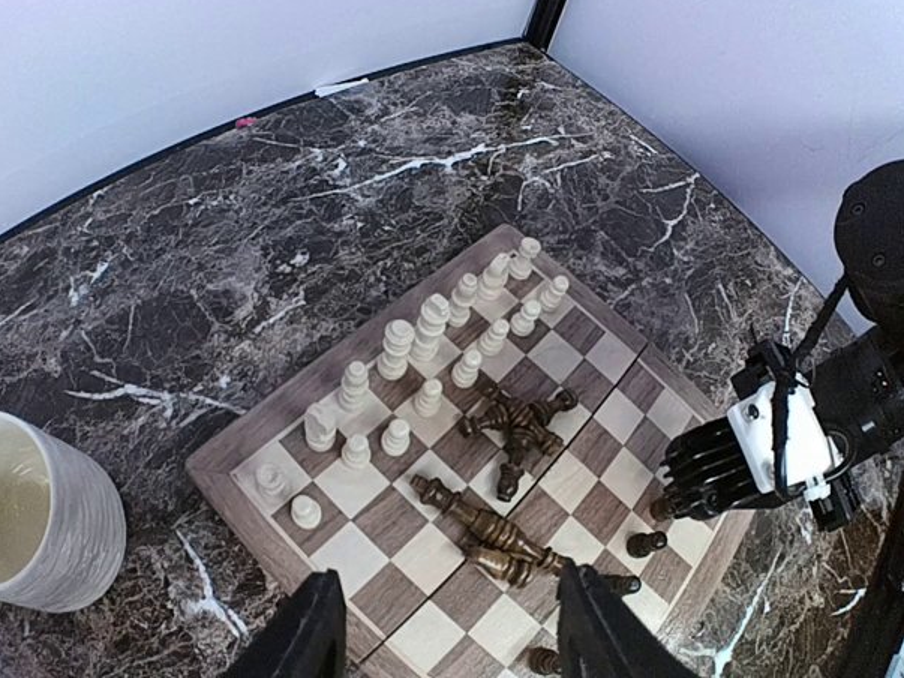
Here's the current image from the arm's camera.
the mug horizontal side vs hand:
left
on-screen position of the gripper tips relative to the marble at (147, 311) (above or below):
below
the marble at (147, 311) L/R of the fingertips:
left
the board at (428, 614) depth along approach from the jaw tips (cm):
9.3
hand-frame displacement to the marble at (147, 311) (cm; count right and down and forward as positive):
(-20.8, 3.8, 23.3)
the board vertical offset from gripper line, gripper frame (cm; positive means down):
14.9
